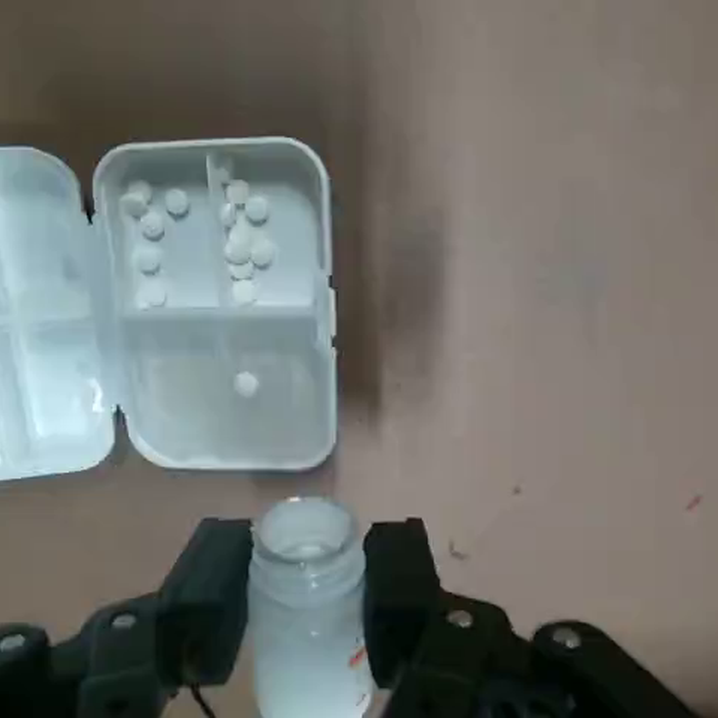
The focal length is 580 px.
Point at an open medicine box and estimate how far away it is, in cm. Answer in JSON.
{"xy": [172, 428], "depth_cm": 20.4}
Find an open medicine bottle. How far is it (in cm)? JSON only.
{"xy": [298, 634], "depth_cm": 12.0}
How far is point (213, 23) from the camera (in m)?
0.181
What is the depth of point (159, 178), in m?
0.181
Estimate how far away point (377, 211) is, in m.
0.201
